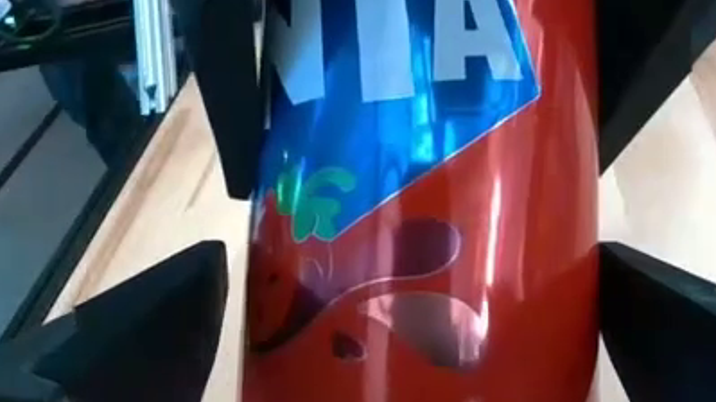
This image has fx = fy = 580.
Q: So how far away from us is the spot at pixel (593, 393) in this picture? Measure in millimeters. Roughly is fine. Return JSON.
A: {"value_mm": 96}
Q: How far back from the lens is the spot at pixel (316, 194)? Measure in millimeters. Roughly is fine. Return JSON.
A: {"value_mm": 88}
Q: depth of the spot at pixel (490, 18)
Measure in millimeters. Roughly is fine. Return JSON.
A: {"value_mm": 87}
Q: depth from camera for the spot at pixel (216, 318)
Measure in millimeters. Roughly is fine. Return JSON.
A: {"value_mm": 103}
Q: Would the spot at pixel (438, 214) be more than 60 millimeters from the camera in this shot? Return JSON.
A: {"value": true}
